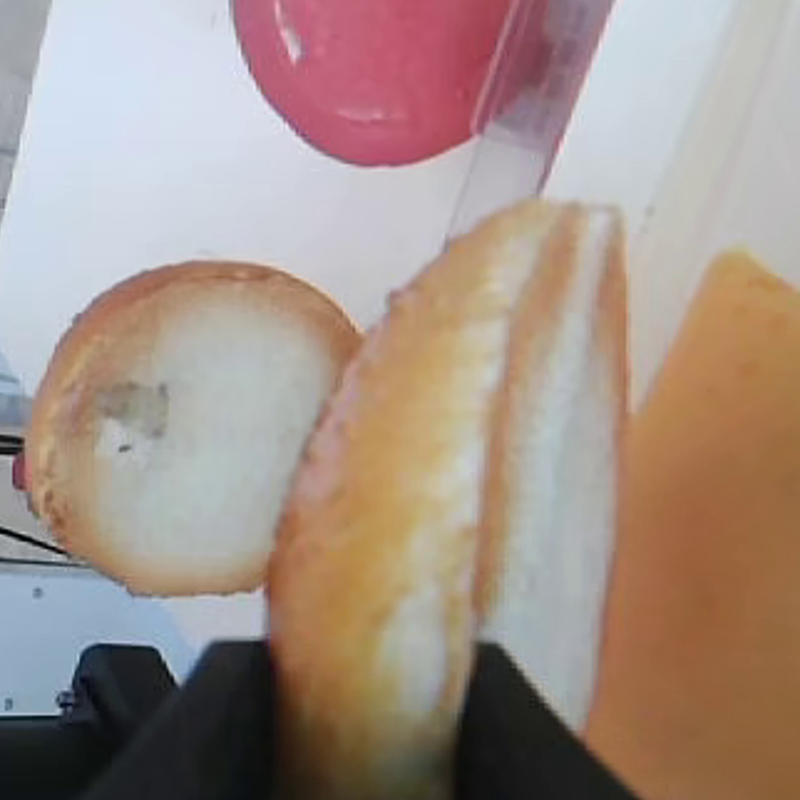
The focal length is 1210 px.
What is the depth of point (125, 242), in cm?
53.0
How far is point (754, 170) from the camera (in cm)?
24.5
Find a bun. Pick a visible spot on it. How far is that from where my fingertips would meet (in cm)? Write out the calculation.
Where the fingertips would meet: pixel (353, 722), depth ≈ 12.2 cm
Bun: pixel (187, 386), depth ≈ 30.9 cm
Forward = object depth − fingertip depth = 30.9 − 12.2 = 18.7 cm
Right of the fingertips ≈ -4.3 cm
Down from the fingertips ≈ -4.8 cm
Total distance = √(forward² + right² + down²) = √(18.7² + (-4.3)² + (-4.8)²) = 19.8 cm
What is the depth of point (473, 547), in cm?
10.6
